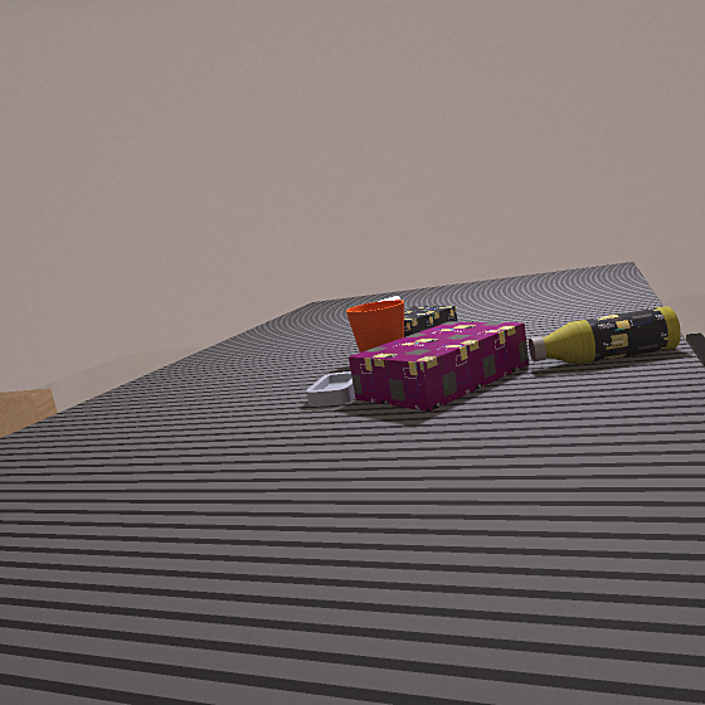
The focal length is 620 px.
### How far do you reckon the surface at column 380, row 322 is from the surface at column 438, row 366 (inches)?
Approximately 9.0 inches

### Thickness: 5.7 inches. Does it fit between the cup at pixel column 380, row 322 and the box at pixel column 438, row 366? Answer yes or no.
No

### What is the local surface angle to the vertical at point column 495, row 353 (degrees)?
Approximately 0°

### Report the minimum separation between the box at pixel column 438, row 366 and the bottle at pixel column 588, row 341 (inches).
Approximately 0.4 inches

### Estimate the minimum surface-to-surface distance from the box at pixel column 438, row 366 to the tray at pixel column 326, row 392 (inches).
Approximately 0.2 inches

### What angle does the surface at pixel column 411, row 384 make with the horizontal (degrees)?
Approximately 90°

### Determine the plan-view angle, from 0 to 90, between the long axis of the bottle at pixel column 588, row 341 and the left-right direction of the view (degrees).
Approximately 0°

